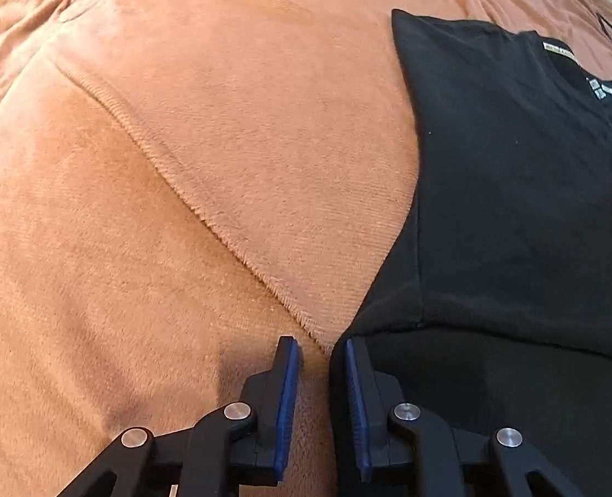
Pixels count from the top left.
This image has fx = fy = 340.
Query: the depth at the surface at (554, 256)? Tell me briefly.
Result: The camera is 14.3 centimeters from the surface at (554, 256).
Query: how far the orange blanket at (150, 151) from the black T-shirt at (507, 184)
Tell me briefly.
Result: I get 17.8 centimeters.
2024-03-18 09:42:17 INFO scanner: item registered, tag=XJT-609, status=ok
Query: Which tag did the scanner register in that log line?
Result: XJT-609
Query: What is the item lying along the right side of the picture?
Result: A black shirt
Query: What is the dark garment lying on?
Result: A soft orange-brown blanket
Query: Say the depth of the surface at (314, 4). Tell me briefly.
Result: Close to 19.5 centimeters.
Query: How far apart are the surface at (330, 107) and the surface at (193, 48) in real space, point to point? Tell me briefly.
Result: Somewhere around 9.2 centimeters.
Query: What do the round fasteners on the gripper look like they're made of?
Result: Metal
